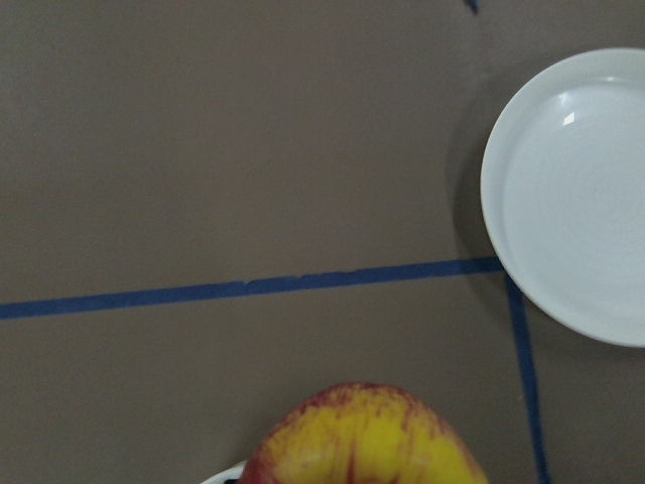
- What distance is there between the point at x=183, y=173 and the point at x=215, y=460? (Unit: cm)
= 18.1
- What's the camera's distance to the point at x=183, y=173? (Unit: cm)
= 30.3
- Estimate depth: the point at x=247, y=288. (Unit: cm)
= 29.7
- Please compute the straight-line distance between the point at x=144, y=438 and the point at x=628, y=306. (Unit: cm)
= 30.7
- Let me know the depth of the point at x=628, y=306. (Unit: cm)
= 28.2
